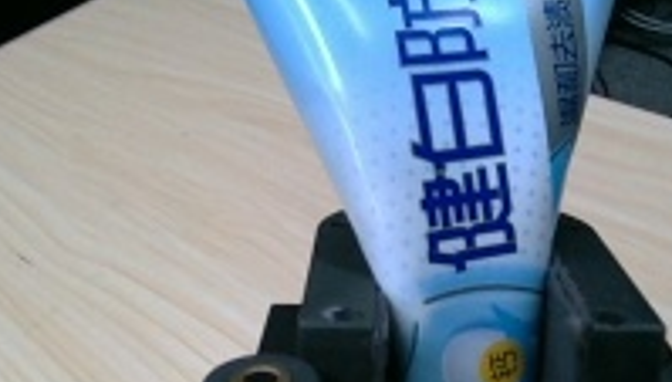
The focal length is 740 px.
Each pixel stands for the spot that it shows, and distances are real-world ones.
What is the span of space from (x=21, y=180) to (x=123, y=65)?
0.386 ft

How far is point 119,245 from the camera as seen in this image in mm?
365

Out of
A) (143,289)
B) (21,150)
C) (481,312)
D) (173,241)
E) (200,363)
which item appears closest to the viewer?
(481,312)

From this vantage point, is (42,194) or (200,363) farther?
(42,194)

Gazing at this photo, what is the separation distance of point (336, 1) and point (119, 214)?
323 millimetres

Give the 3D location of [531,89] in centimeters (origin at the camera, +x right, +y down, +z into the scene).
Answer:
(2.2, -1.1, 8.2)

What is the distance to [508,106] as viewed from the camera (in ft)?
0.267

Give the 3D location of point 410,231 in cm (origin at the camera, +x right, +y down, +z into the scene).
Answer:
(0.8, 0.5, 8.1)

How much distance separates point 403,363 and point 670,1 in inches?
70.18

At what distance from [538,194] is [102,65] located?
47.0cm

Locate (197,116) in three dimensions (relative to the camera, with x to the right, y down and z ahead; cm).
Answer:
(-8.1, -4.4, 44.0)

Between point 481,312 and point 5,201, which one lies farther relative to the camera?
point 5,201

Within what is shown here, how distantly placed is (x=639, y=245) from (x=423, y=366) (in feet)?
0.856

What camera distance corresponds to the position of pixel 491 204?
8.1 cm

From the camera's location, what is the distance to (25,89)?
1.641ft

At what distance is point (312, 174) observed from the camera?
38.2cm

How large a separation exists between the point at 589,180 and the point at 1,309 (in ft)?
0.924

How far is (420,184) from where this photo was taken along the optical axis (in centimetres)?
8.1

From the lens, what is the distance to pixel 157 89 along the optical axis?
473 mm

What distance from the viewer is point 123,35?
537mm

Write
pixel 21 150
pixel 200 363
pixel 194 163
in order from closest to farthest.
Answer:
pixel 200 363 < pixel 194 163 < pixel 21 150

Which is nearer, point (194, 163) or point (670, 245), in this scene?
point (670, 245)

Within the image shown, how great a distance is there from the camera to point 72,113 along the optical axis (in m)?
0.468
